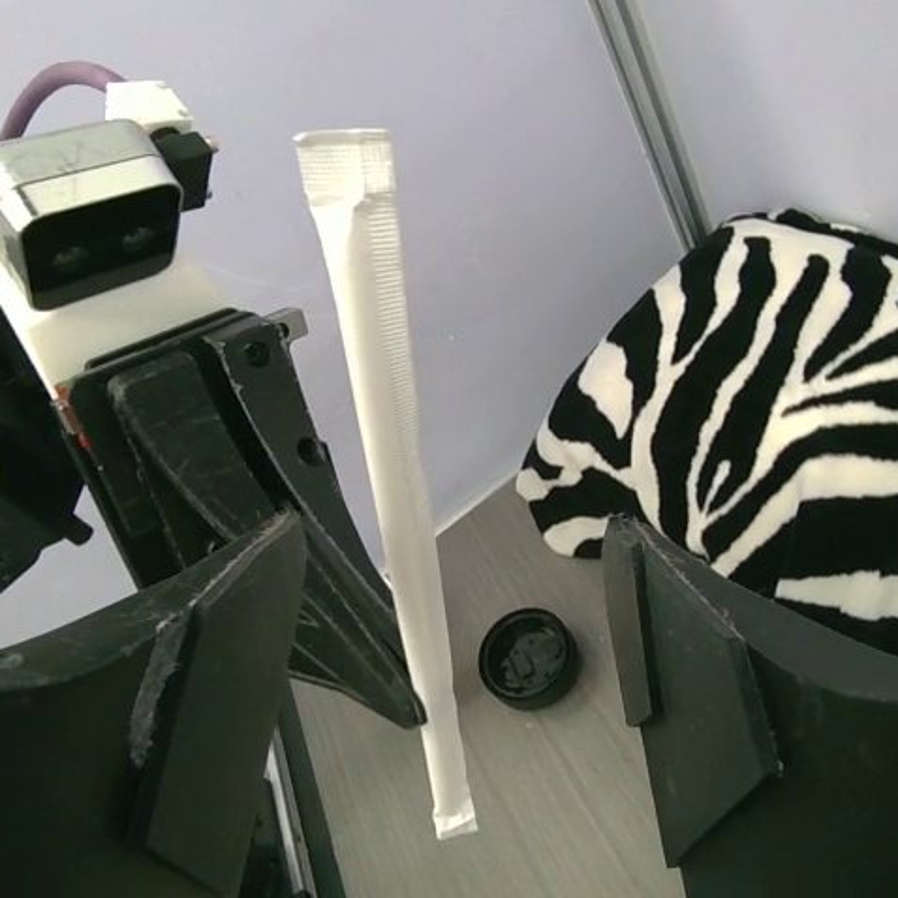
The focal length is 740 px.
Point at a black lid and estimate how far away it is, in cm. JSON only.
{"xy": [530, 652], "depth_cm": 68.1}
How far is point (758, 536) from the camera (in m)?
0.509
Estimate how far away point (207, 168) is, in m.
0.202
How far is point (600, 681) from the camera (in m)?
0.653
